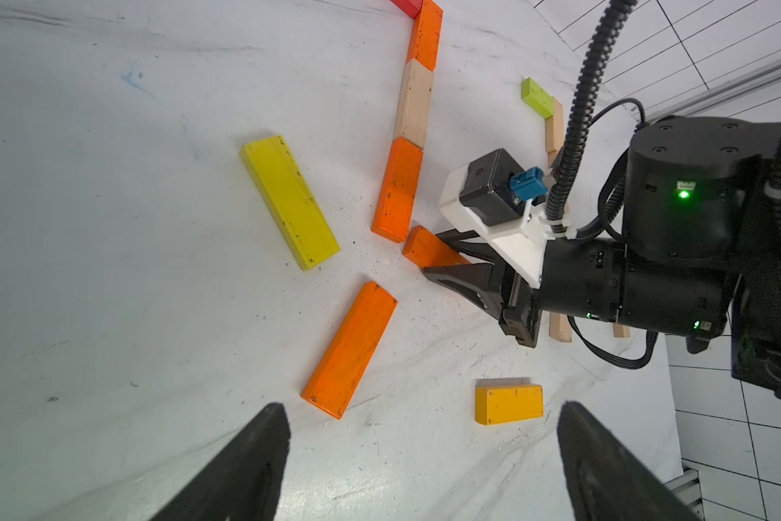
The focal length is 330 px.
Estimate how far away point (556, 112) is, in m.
0.501
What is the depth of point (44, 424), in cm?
15.1
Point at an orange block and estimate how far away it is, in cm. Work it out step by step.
Position in the image: (336, 377)
Opposite edges: (333, 338), (370, 358)
Span in the image = √((370 - 333)² + (358 - 338)²) = 42 px
Physical span ≈ 3.1 cm
Distance = focal length · physical span / span in the image = 330 · 3.1 / 42 = 24.4 cm
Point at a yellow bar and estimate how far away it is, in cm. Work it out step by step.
Position in the image: (275, 173)
Opposite edges: (270, 210), (309, 190)
Span in the image = √((309 - 270)² + (210 - 190)²) = 44 px
Physical span ≈ 2.9 cm
Distance = focal length · physical span / span in the image = 330 · 2.9 / 44 = 21.8 cm
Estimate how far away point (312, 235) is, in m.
0.230
